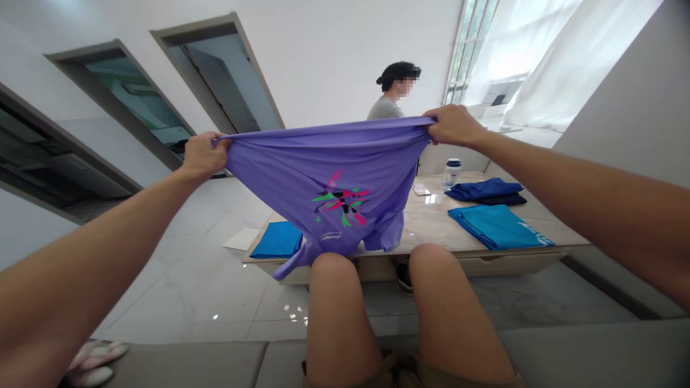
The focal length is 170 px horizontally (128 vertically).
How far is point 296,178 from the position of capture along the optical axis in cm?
40.7

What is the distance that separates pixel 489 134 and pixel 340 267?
44.1cm

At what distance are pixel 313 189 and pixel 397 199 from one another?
10.31 inches

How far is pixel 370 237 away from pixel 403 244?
0.146 metres

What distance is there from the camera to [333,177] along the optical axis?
0.430 meters

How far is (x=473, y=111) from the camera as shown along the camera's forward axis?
1.767 meters

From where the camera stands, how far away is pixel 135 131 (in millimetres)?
2452

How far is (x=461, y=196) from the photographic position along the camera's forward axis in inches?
33.51

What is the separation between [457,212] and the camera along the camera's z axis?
73.5cm

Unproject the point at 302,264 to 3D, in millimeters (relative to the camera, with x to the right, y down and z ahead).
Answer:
(-121, 281, 513)

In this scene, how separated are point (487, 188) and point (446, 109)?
734mm

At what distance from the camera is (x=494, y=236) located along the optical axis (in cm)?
58.6

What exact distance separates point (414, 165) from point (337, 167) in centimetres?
19.2

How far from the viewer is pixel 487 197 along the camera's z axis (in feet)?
2.573

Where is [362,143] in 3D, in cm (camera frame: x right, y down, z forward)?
(4.4, -14.6, 35.6)

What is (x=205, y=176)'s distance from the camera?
0.301 m

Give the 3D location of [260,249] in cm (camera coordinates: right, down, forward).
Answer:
(-34.0, 30.4, 69.9)
